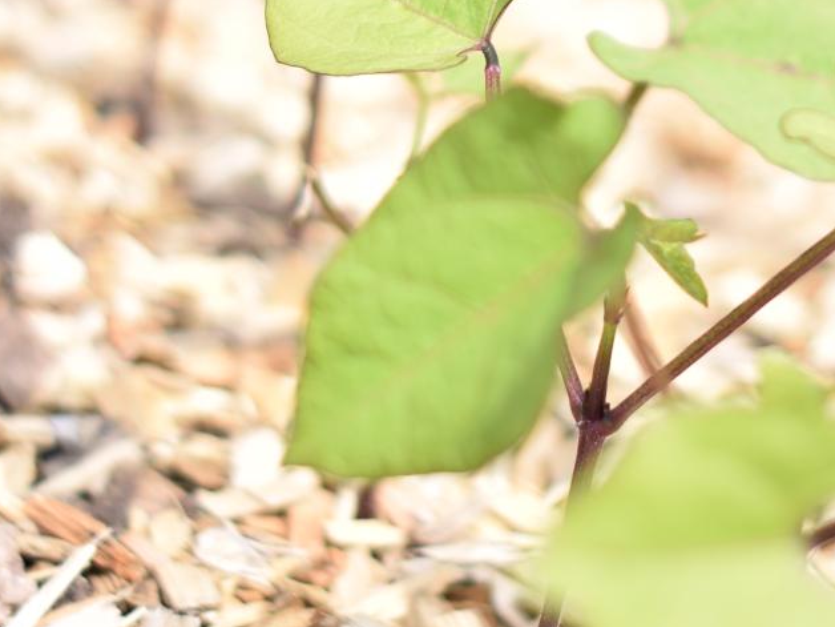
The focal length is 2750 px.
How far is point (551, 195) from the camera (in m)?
0.345
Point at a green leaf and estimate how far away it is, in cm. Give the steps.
Pixel: (459, 294)
Opposite edges: (339, 473), (587, 99)
Size in the image = sqrt((587 - 339)^2 + (473 - 99)^2) = 449 px
Physical size: about 5.5 cm
Distance = focal length * physical size / size in the image = 2750 * 5.5 / 449 = 33.7 cm
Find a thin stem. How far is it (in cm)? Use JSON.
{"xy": [579, 485], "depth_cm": 38.0}
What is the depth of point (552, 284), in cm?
33.8
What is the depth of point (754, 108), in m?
0.376
